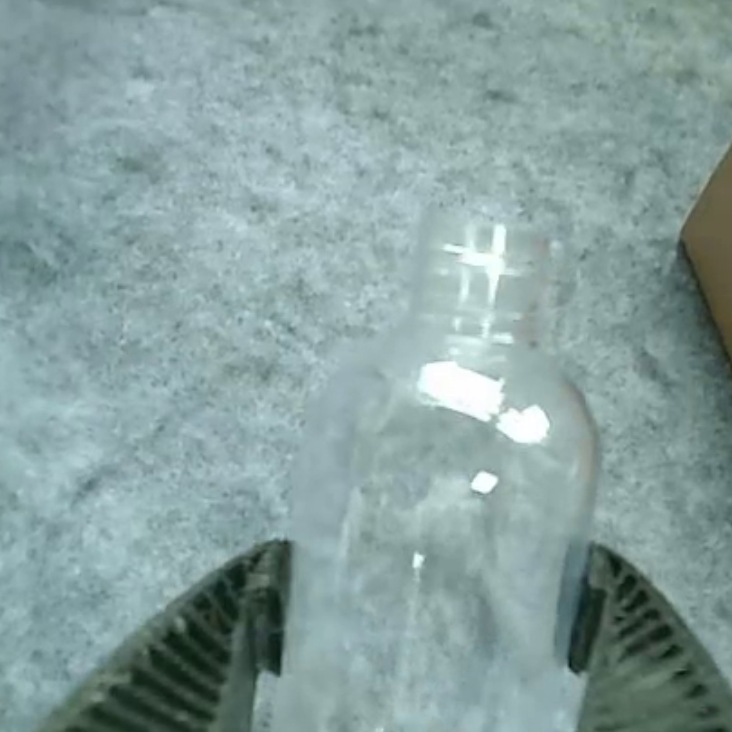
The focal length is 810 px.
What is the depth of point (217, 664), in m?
0.099
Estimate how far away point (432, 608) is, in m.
0.120
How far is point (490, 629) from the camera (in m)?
0.120
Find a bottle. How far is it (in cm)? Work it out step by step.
Pixel: (447, 469)
Opposite edges: (293, 522), (583, 558)
Span in the image = √((583 - 293)² + (558 - 522)²) = 292 px
Actual span ≈ 4.4 cm
Distance = focal length · actual span / span in the image = 810 · 4.4 / 292 = 12.2 cm
